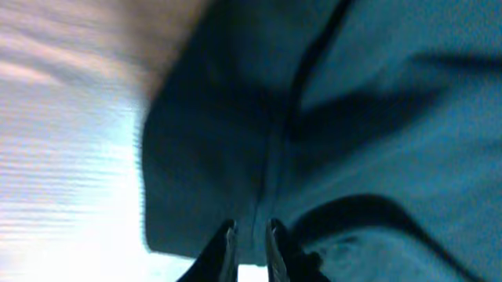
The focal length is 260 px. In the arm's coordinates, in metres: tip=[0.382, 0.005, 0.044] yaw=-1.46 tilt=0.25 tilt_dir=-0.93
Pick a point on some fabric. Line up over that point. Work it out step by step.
Fabric: at (389, 139)
Going straight down, the gripper lands at: (231, 171)
Offset right in the image ≈ 0.097 m
Offset up in the image ≈ 0.013 m
Image right, in the arm's axes = (cos(yaw), sin(yaw)) = (cos(-1.46), sin(-1.46)) = (0.111, -0.994)
Image up, in the arm's axes = (-sin(yaw), cos(yaw)) = (0.994, 0.111)
Move = offset right × image right + offset up × image up = 0.097 × (0.111, -0.994) + 0.013 × (0.994, 0.111) = (0.024, -0.095) m
New position = tip + move = (0.382, 0.005) + (0.024, -0.095) = (0.406, -0.090) m
Distance to move = √(0.024² + (-0.095)²) = 0.098 m
Lined up to begin with (within 0.02 m)? 0.098 ≥ 0.02, so no
